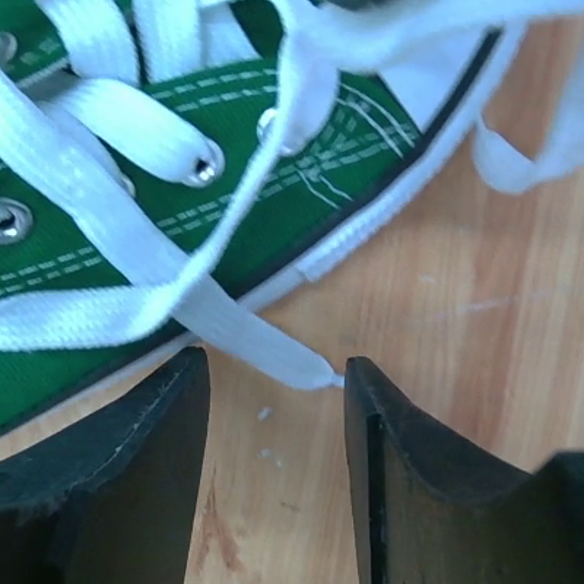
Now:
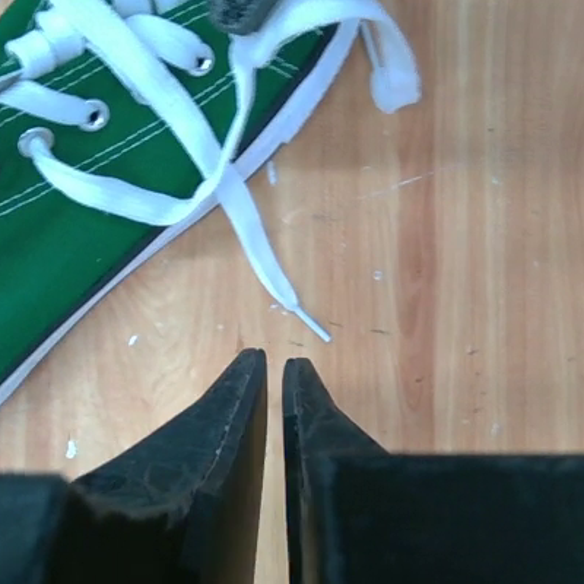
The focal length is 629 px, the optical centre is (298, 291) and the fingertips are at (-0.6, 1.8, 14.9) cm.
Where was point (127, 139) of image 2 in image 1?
[59, 260]
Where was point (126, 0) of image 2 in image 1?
[88, 52]
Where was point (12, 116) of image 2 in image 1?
out of view
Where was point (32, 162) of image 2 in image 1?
out of view
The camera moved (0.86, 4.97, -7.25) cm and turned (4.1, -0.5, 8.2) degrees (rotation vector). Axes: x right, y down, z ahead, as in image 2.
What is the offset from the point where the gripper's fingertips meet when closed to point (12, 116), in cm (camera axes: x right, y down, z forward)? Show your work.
Same point in image 1: out of view, so can't triangulate
Depth by eye ≈ 16.2 cm
Right of the camera = (x - centre x) * depth / focal length = (12 - 298) * 16.2 / 629 = -7.4 cm
Down from the camera = (y - centre y) * depth / focal length = (116 - 291) * 16.2 / 629 = -4.5 cm
From the fingertips = (right, down, depth) - fingertips = (-7.4, -4.5, 16.2) - (-0.6, 1.8, 14.9) = (-6.8, -6.3, 1.3) cm
Would closing now pinch that exact spot? no
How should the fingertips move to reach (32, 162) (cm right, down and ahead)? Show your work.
Same point in image 1: out of view, so can't triangulate
Depth by eye ≈ 17.4 cm
Right of the camera = (x - centre x) * depth / focal length = (32 - 298) * 17.4 / 629 = -7.4 cm
Down from the camera = (y - centre y) * depth / focal length = (162 - 291) * 17.4 / 629 = -3.6 cm
From the fingertips = (right, down, depth) - fingertips = (-7.4, -3.6, 17.4) - (-0.6, 1.8, 14.9) = (-6.8, -5.4, 2.5) cm
Would closing now pinch that exact spot? no
